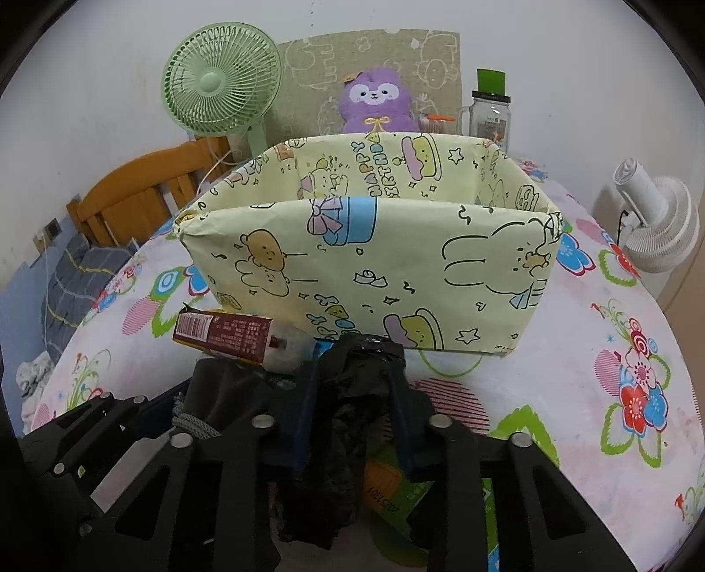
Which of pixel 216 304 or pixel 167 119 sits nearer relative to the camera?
pixel 216 304

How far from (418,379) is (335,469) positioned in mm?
81

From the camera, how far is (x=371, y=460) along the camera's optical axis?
0.10m

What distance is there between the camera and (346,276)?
125mm

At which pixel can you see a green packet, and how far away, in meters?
(410, 488), 0.088 meters

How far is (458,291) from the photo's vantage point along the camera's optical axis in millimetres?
117

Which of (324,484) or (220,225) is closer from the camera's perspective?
(324,484)

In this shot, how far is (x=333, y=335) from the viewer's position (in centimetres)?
16.4

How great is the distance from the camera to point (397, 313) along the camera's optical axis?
0.14 m

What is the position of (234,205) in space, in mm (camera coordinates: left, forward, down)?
(80, 166, -66)

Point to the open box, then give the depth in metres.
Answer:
[370, 259], 0.115 metres

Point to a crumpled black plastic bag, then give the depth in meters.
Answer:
(348, 422), 0.095 meters

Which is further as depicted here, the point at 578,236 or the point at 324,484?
the point at 578,236

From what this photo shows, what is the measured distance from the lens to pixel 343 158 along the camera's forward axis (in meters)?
0.22

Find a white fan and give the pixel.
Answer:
(657, 220)

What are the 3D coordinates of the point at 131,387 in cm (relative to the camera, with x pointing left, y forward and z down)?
(18.0, 16.1, 7.1)

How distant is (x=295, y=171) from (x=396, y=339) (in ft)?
0.61

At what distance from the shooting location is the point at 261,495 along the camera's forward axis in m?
0.05

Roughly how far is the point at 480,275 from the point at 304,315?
0.317 ft

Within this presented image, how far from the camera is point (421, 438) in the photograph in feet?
0.24
